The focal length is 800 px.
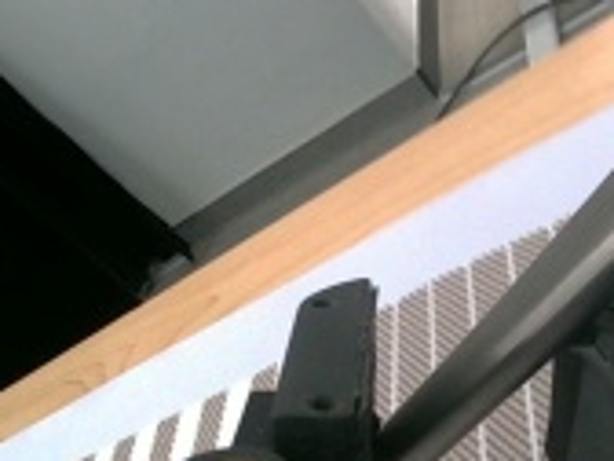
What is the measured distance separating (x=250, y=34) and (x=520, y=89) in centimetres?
149.6

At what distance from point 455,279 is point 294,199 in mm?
1668

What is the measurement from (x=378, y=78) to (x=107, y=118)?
61.9cm

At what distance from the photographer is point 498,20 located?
178.1 centimetres

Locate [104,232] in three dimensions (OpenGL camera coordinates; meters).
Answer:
(-0.468, -0.009, -1.938)

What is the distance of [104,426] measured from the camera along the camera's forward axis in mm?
309

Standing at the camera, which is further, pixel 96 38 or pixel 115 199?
pixel 115 199

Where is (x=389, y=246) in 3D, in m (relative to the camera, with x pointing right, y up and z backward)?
(0.027, -0.006, -0.255)

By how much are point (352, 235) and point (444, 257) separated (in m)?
0.088

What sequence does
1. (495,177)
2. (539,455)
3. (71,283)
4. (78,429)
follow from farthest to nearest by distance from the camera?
1. (71,283)
2. (78,429)
3. (495,177)
4. (539,455)

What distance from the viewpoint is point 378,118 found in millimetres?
1807

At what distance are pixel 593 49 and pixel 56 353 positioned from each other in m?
1.475

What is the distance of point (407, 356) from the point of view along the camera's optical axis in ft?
0.699

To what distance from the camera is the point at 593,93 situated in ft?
0.884

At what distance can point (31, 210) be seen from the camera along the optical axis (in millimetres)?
1411

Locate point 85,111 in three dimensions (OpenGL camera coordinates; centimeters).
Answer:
(-48.7, 26.0, -187.8)

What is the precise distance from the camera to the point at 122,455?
28.4 centimetres

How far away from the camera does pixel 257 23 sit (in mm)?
1729

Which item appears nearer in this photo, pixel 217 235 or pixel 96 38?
pixel 96 38

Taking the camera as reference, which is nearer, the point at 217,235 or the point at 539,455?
the point at 539,455

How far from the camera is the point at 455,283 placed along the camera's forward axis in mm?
220

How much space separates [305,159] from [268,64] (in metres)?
0.239

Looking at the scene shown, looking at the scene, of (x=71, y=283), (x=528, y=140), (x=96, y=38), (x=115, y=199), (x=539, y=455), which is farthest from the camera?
(x=115, y=199)
